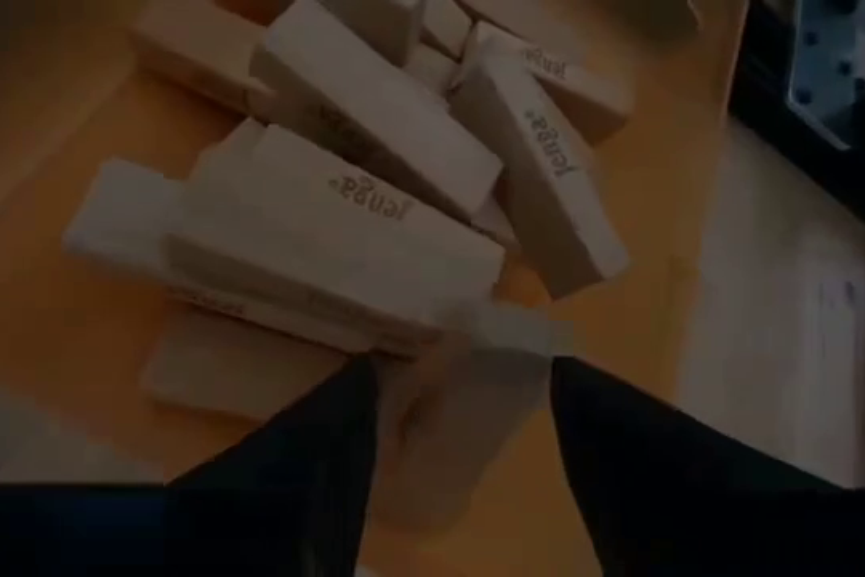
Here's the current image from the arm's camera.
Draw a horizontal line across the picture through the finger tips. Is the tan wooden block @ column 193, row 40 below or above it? above
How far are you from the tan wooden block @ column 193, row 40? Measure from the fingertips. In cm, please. 13.2
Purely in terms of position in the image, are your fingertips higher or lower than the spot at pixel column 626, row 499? higher
